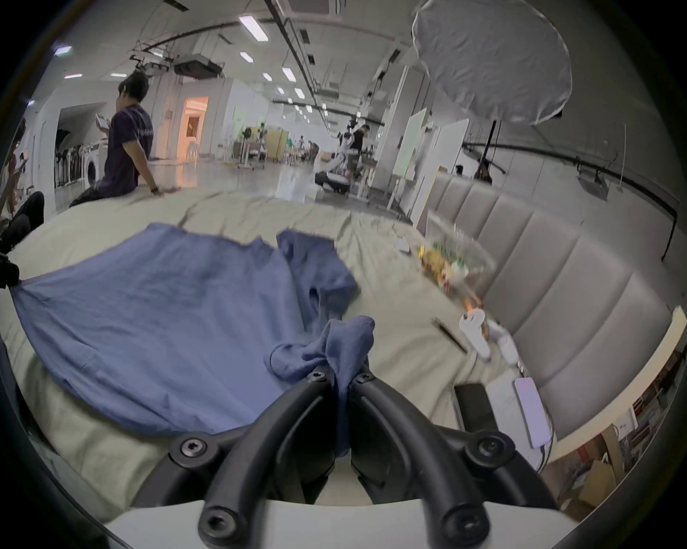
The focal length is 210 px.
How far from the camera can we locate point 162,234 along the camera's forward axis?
395 mm

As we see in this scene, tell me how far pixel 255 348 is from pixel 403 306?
31.6 centimetres

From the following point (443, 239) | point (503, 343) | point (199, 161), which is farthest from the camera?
point (199, 161)

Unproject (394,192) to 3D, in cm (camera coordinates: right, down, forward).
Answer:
(104.4, -168.6, 394.0)

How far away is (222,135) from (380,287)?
23.927ft

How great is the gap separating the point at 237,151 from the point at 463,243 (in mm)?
7098

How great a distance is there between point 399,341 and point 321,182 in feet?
12.653

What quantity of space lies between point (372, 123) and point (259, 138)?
3.629 meters

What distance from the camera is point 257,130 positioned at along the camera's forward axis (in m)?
5.121

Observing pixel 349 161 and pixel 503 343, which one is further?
pixel 349 161

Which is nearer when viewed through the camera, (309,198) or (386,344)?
(386,344)

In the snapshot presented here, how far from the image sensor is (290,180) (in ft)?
13.486

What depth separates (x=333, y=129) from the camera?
5.621 meters

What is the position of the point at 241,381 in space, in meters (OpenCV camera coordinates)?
(-0.122, 0.128, 0.206)

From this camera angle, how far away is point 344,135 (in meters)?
3.268

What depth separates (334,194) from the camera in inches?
146.98

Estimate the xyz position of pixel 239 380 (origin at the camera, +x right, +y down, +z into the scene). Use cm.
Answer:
(-12.5, 12.7, 20.6)

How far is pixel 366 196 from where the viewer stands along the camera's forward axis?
428.1 centimetres

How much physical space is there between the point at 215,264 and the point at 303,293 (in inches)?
7.93

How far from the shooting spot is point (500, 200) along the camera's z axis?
1.679ft

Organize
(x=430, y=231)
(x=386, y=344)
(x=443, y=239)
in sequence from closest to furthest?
1. (x=386, y=344)
2. (x=443, y=239)
3. (x=430, y=231)

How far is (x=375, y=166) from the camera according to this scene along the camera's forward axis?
143.60 inches

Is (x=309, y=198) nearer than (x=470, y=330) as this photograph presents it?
No
